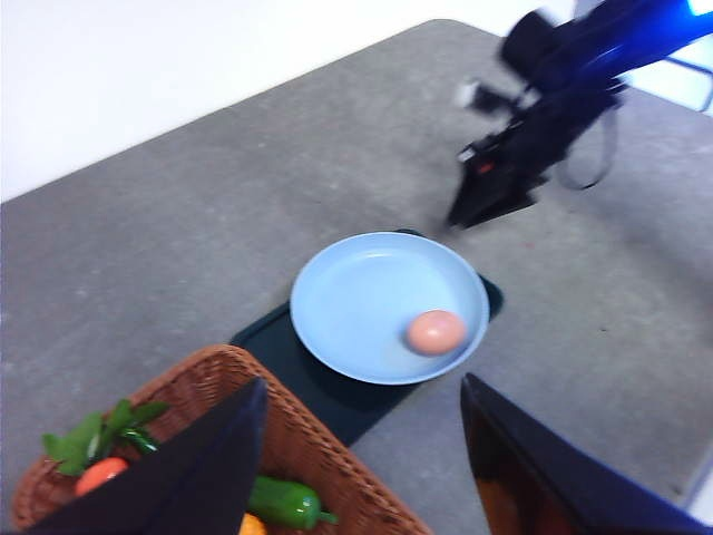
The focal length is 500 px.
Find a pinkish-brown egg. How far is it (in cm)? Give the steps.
Location: (437, 331)
Edge pixels: (407, 332), (465, 332)
Span in the image = 465 - 407 = 58 px
Actual span: about 5.8 cm
Depth = focal length * actual span / span in the image = 500 * 5.8 / 58 = 50.0 cm
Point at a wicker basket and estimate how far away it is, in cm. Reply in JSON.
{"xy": [315, 459], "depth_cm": 39.5}
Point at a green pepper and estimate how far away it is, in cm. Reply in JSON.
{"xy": [287, 504], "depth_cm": 37.3}
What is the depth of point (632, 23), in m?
0.42
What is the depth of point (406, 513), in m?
0.36
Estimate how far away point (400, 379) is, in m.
0.48
